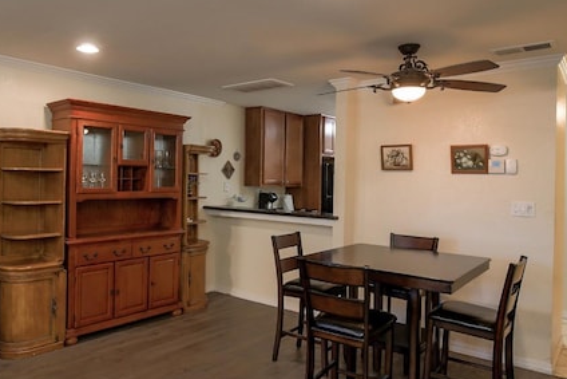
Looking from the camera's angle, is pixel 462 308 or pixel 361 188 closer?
pixel 462 308

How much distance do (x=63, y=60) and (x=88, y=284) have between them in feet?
6.26

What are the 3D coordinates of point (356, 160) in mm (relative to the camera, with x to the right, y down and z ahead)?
(708, -282, 4600)

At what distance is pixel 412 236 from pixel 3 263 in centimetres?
339

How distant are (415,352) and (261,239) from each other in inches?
108

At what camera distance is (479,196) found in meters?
3.89

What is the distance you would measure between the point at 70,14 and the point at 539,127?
3.36m

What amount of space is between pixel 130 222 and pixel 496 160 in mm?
3531

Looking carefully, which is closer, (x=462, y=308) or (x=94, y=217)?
(x=462, y=308)

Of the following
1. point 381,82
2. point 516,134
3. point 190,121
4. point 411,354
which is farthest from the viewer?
point 190,121

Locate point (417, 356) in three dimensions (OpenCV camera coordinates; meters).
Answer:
(0.82, 1.02, 2.84)

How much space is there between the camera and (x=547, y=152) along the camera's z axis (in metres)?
3.57

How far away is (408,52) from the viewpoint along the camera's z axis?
3379 mm

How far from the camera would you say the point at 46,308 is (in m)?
3.80

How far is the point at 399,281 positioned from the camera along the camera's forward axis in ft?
9.13

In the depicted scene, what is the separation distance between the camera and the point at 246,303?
208 inches

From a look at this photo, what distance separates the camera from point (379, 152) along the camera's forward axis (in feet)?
14.6

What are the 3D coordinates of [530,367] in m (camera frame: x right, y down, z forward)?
(1.92, 1.39, 3.61)

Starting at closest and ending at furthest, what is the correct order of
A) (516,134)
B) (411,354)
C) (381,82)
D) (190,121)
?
(411,354), (516,134), (381,82), (190,121)

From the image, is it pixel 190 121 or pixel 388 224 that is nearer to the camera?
pixel 388 224

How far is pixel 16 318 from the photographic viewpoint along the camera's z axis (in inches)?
144

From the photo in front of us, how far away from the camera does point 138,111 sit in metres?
4.50

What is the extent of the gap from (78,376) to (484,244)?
3266 millimetres
